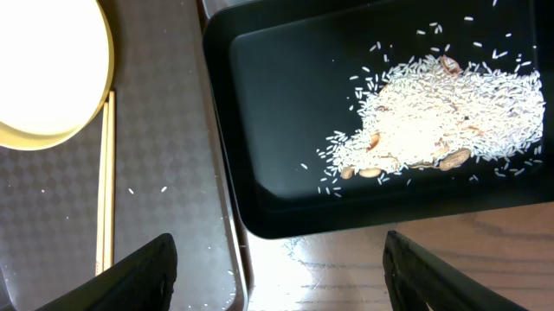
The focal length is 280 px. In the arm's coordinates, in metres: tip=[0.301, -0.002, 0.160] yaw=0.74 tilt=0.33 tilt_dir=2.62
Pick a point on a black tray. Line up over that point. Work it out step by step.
Black tray: at (287, 47)
Going straight down, the gripper lands at: (294, 171)
Error right in the picture ≈ -0.007 m
Error up in the picture ≈ 0.111 m
Picture right, in the arm's axes = (cos(yaw), sin(yaw)) = (cos(0.74), sin(0.74)) = (0.738, 0.674)
Picture up, in the arm's axes = (-sin(yaw), cos(yaw)) = (-0.674, 0.738)
Move = error right * picture right + error up * picture up = -0.007 * (0.738, 0.674) + 0.111 * (-0.674, 0.738) = (-0.080, 0.077) m
New position = tip + move = (0.301, -0.002) + (-0.080, 0.077) = (0.221, 0.075) m
Length of the move = sqrt((-0.080)^2 + 0.077^2) = 0.111 m
Already lined up (within 0.02 m)? 0.111 >= 0.02, so no
